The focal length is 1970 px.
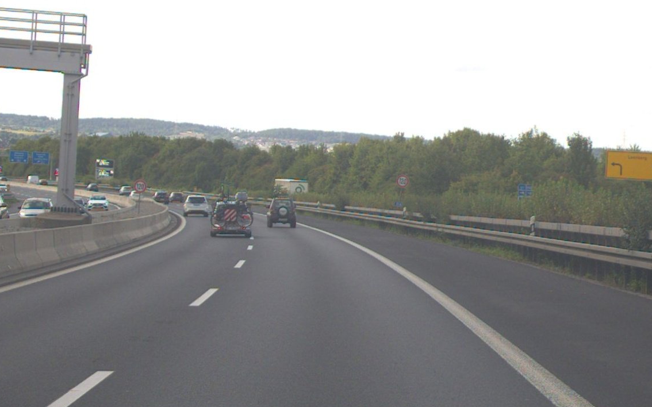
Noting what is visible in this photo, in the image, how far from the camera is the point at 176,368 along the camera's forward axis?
1844 centimetres

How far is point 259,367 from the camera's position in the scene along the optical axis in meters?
18.7

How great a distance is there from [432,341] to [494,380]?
16.6 feet

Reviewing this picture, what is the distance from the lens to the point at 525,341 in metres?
22.5

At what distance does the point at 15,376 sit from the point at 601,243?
94.9 feet

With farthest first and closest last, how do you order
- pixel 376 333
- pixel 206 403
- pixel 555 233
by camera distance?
1. pixel 555 233
2. pixel 376 333
3. pixel 206 403

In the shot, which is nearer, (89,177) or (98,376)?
(98,376)

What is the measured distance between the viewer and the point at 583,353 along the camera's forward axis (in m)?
20.6

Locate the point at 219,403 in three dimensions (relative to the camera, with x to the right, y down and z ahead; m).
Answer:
(-0.82, 1.54, 15.28)

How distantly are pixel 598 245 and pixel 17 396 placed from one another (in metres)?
31.8

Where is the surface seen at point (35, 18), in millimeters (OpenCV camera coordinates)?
(-9426, -5983, 64295)

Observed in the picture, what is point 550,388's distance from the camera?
16711 millimetres

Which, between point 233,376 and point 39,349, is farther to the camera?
point 39,349

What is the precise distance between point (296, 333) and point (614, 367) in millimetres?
5522

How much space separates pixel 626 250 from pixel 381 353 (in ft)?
72.5

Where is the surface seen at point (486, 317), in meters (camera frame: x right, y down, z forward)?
(2.20, 1.56, 26.92)

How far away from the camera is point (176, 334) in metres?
23.1

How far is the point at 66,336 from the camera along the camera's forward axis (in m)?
22.9

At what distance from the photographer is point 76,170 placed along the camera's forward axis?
64.1m

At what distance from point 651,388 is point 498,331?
24.5ft

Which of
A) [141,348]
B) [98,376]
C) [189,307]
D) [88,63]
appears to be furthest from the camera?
[88,63]

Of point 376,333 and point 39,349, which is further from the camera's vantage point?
point 376,333

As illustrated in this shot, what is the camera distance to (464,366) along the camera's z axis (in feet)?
61.5
